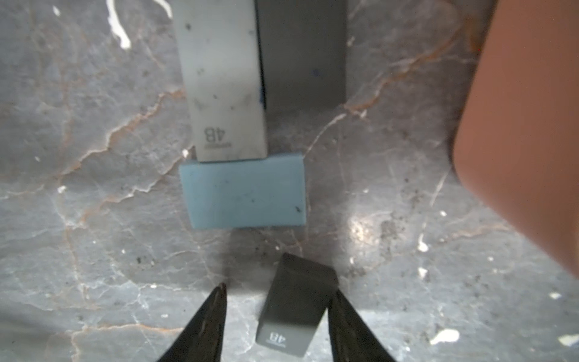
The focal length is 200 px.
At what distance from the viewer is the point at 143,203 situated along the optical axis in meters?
0.09

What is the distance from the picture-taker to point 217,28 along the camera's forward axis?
6.0cm

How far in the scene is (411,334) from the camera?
0.332 ft

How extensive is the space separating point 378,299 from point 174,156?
4.32 inches

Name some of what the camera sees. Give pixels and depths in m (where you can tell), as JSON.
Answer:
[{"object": "light grey eraser", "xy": [225, 78], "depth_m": 0.064}, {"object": "storage box", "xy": [526, 125]}]

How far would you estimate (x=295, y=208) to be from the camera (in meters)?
0.07

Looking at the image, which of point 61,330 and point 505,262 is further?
point 61,330

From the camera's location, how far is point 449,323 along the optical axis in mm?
98

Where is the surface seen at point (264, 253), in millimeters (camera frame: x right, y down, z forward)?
(-7, 31, 93)

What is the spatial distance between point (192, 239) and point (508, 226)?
0.13 meters

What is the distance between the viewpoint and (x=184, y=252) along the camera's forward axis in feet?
0.32

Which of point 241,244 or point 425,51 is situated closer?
point 425,51

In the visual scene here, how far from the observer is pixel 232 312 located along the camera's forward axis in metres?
0.10

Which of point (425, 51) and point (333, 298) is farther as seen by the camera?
point (333, 298)

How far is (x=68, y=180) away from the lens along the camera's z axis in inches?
3.51

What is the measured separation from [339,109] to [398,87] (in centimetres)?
2.0

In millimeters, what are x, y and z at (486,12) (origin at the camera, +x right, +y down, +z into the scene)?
(63, -48, 62)

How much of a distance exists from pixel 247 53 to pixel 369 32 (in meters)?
0.04
